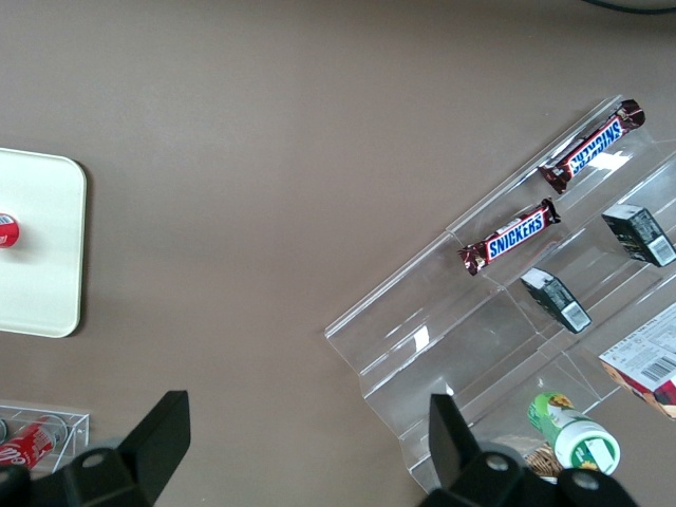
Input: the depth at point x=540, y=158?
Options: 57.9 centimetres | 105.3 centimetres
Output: 57.9 centimetres
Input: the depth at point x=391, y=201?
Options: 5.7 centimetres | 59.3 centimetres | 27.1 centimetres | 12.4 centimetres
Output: 59.3 centimetres
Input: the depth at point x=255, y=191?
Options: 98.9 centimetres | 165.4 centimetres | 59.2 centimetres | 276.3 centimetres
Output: 59.2 centimetres
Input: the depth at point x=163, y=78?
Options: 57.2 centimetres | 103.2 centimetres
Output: 57.2 centimetres
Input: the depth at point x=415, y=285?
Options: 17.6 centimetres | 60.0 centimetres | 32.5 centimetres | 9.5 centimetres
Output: 60.0 centimetres
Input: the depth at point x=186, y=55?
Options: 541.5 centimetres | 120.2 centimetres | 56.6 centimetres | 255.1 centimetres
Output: 56.6 centimetres
